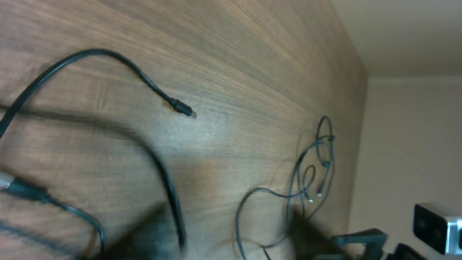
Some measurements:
The sideways correction needed to align the end effector with the small plug at 182,107 is 0.04 meters to the left.
Only counting the approach direction, the small plug at 182,107 is forward of the fingertip plane by 0.12 meters.
